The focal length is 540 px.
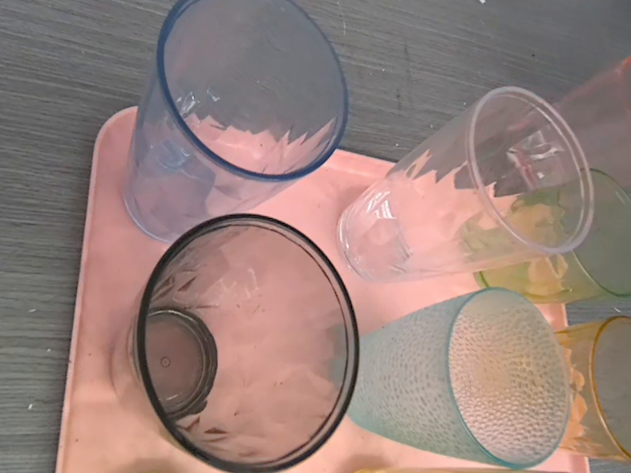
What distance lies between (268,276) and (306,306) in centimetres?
2.2

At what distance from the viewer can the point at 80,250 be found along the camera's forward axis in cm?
29.6

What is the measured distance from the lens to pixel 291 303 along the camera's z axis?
0.236m

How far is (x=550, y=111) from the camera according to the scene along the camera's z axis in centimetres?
30.6

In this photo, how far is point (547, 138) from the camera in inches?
12.34

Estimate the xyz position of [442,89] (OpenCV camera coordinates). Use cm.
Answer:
(10.7, -12.0, 48.5)

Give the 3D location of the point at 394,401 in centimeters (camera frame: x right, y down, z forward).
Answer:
(3.9, 8.0, 29.2)

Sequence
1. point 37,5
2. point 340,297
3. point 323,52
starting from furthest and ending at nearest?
point 37,5
point 323,52
point 340,297

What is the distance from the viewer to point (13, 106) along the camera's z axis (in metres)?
0.295

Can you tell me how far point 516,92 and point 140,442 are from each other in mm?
265

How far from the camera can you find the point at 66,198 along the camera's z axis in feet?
0.981

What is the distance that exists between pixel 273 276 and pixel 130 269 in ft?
0.383

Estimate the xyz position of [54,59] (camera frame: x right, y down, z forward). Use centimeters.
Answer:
(-16.3, -10.3, 31.4)

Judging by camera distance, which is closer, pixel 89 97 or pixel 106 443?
pixel 106 443

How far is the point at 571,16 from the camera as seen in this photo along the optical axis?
24.38 inches

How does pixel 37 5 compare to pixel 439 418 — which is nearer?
pixel 439 418

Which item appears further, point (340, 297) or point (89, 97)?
point (89, 97)

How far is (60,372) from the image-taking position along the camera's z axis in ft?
0.906

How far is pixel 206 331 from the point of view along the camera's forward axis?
0.313 m

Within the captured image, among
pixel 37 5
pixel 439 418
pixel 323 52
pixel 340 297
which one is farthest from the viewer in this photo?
pixel 37 5

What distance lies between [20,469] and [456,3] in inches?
19.68

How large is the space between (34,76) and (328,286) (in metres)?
0.228

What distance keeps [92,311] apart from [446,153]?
20.6 centimetres
